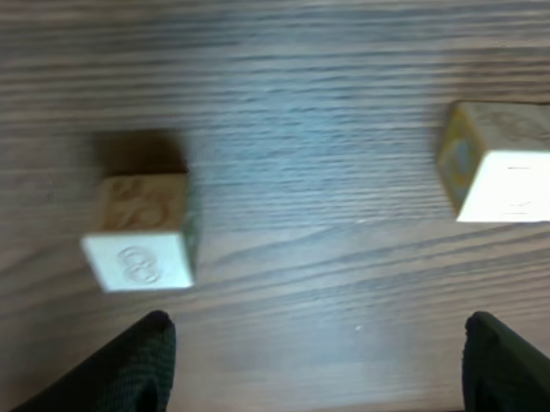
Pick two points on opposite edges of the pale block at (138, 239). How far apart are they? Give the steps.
Physical span ≈ 4.1 cm
Edges: (138, 176), (138, 290)
Span in pixels = 290 - 176 = 114 px
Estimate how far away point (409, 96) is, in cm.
15.0
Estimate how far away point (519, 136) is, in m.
0.14
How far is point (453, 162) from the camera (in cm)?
15.4
